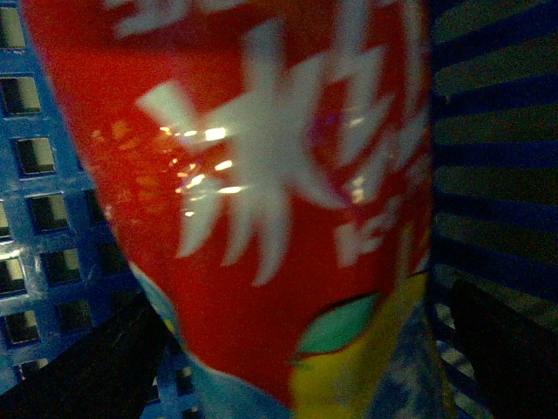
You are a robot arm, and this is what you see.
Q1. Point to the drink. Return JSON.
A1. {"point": [261, 175]}

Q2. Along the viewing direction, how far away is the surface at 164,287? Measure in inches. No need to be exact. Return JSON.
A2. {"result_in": 3}

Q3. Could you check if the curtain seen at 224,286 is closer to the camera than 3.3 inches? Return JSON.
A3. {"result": null}

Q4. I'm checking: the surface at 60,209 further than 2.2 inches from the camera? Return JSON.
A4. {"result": true}

